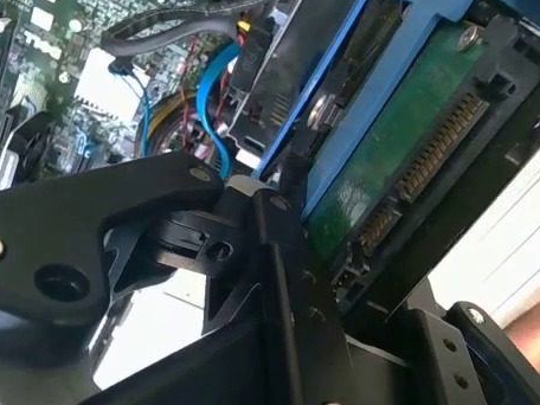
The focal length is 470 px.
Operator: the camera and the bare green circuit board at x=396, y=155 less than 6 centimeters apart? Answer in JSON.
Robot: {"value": false}
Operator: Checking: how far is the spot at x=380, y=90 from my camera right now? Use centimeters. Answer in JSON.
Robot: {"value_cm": 12.0}
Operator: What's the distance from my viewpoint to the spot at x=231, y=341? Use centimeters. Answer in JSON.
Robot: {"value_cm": 7.9}
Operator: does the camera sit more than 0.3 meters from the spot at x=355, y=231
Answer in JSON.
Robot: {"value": false}
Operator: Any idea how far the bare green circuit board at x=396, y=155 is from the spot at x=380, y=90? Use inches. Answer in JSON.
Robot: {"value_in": 1.0}
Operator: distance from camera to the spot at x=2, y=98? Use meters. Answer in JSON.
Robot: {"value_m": 0.379}
